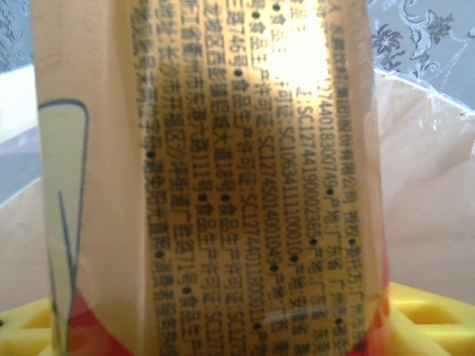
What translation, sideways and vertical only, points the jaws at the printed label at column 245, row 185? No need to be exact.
Move the gripper 0 cm to the right and 5 cm up.

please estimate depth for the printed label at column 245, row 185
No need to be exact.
The camera is 6 cm from the printed label at column 245, row 185.

